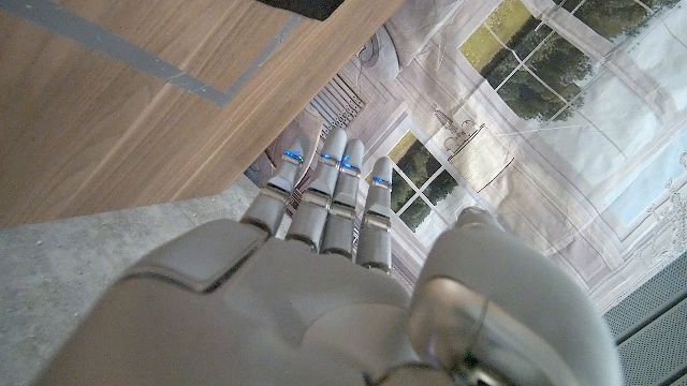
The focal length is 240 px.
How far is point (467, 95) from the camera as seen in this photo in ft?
1.857

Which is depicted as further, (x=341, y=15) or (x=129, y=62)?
(x=341, y=15)

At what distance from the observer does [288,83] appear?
17.47 inches

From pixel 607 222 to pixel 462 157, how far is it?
0.337 m

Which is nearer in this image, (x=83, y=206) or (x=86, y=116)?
(x=86, y=116)

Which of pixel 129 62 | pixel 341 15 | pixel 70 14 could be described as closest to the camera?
pixel 70 14

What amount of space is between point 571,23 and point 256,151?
0.740 metres

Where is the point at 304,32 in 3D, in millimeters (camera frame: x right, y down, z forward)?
(-67, -239, 365)

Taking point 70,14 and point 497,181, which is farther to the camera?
point 497,181

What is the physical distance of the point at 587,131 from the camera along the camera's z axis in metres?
0.513

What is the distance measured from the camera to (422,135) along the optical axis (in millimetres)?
604

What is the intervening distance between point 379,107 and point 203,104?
1.326 feet

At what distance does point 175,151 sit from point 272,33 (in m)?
0.211

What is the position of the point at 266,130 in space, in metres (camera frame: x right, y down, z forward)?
(-0.179, -0.145, 0.525)

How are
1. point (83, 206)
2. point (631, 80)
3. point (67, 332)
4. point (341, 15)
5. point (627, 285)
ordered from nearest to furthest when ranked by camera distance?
point (67, 332), point (83, 206), point (341, 15), point (631, 80), point (627, 285)

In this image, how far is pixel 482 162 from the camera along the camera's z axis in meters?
0.585

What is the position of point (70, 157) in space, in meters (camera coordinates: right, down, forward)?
(-0.279, -0.041, 0.240)

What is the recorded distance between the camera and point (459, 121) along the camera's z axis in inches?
22.79

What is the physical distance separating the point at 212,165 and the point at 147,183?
0.392 feet

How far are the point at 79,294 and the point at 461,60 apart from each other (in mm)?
748

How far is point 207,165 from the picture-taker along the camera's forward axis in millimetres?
453

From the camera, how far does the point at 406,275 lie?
0.666 metres

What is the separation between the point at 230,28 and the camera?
0.866 ft
